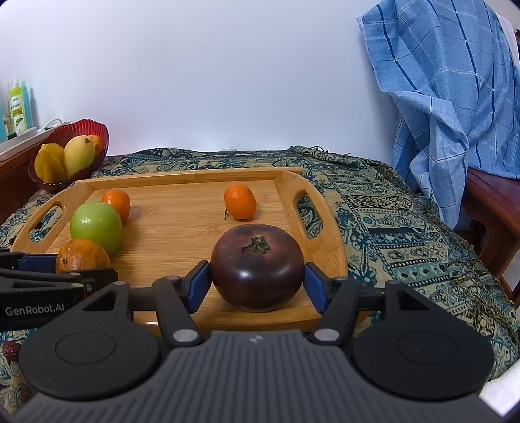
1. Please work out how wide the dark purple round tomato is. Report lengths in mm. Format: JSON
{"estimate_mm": 54}
